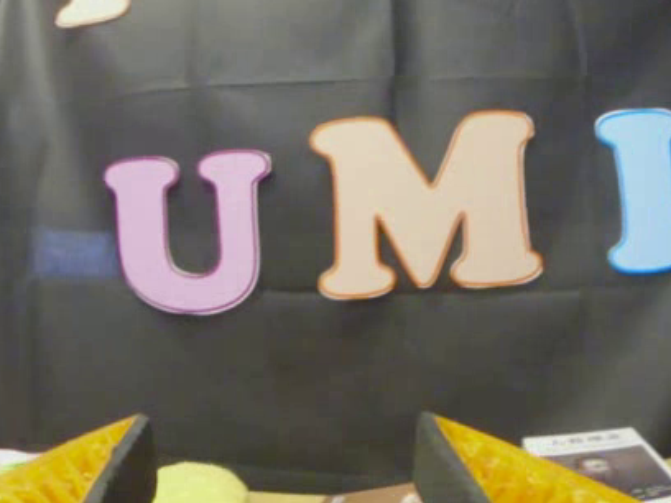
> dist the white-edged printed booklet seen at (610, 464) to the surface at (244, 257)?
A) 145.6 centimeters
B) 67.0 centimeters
B
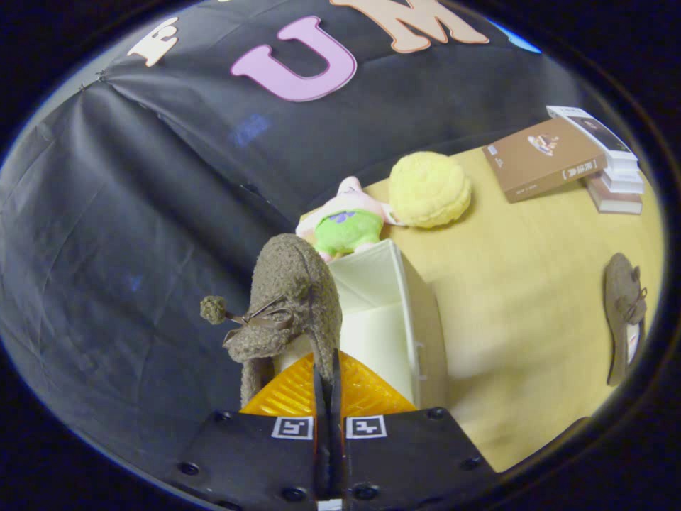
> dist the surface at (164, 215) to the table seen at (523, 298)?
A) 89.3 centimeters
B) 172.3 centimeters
A
